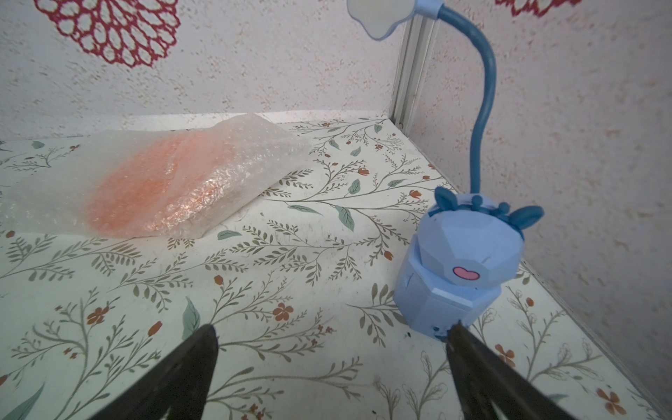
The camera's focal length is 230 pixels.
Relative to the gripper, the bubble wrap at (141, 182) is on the left.
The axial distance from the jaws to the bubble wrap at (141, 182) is 16.4 cm.
